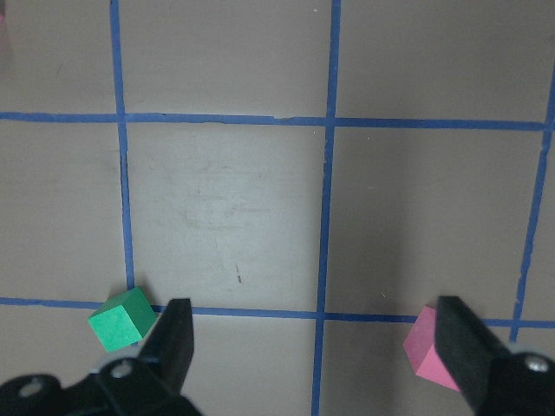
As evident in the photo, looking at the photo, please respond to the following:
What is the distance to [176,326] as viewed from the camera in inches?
4.87

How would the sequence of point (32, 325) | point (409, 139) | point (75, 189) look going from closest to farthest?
1. point (409, 139)
2. point (75, 189)
3. point (32, 325)

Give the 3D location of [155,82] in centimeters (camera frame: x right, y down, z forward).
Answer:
(-14.4, -13.9, 45.3)

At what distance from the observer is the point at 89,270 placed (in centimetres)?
50.8

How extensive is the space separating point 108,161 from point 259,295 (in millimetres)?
242

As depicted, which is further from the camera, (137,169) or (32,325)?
(32,325)

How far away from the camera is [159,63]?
1.472 feet

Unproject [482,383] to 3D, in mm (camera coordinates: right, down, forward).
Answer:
(53, 48, 109)

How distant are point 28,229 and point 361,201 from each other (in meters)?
0.408

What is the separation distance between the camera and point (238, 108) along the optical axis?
455 millimetres

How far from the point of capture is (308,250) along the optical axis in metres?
0.487

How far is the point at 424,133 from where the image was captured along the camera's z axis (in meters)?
0.451

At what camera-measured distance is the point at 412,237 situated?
18.80 inches

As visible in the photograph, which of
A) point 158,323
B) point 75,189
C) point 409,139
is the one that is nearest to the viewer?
point 158,323

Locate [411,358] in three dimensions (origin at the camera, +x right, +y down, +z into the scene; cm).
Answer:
(14.9, 17.8, 47.5)

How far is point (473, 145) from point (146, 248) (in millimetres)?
399

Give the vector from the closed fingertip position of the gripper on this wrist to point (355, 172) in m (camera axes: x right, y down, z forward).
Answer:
(0.069, -0.077, 0.305)

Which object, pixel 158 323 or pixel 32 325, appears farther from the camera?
pixel 32 325

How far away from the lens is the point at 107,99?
0.460 m

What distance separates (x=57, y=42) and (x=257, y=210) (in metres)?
0.291

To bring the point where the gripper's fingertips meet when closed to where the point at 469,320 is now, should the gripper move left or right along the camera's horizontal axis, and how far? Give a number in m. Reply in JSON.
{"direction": "right", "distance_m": 0.045}

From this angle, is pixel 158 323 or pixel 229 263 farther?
pixel 229 263

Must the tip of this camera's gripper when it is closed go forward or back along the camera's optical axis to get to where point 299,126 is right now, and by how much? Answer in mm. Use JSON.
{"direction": "forward", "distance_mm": 297}

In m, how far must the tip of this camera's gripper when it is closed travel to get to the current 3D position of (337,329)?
0.372

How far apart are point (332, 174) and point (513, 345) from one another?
312mm

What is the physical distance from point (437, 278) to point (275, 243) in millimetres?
199

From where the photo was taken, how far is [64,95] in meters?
0.461
